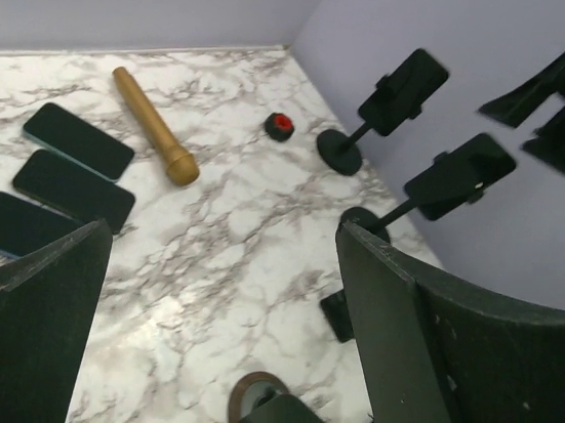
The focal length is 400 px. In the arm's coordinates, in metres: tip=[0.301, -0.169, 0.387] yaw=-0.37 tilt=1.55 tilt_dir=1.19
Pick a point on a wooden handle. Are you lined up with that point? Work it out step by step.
Wooden handle: pixel (180, 166)
Where the gripper would land if lowered straight down: (80, 402)
Gap right in the image: about 0.064 m
Gap up in the image: about 0.305 m
Image right, in the arm's axes = (cos(yaw), sin(yaw)) = (cos(-0.37), sin(-0.37)) = (0.932, -0.362)
Image up, in the arm's axes = (-sin(yaw), cos(yaw)) = (0.362, 0.932)
Move = gap right * image right + gap up * image up = 0.064 * (0.932, -0.362) + 0.305 * (0.362, 0.932) = (0.170, 0.261) m
Goal = tip + move = (0.301, -0.169) + (0.170, 0.261) = (0.471, 0.092) m
Length of the move = sqrt(0.170^2 + 0.261^2) = 0.311 m
Lined up (within 0.02 m)? 0.311 >= 0.02, so no
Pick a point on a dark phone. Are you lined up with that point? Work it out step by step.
Dark phone: pixel (12, 227)
Where the gripper would land if lowered straight down: (80, 402)
Gap right in the image: about -0.119 m
Gap up in the image: about 0.171 m
Image right, in the arm's axes = (cos(yaw), sin(yaw)) = (cos(-0.37), sin(-0.37)) = (0.932, -0.362)
Image up, in the arm's axes = (-sin(yaw), cos(yaw)) = (0.362, 0.932)
Move = gap right * image right + gap up * image up = -0.119 * (0.932, -0.362) + 0.171 * (0.362, 0.932) = (-0.049, 0.202) m
Goal = tip + move = (0.301, -0.169) + (-0.049, 0.202) = (0.252, 0.033) m
Length of the move = sqrt((-0.049)^2 + 0.202^2) = 0.208 m
Lined up (within 0.02 m)? 0.208 >= 0.02, so no
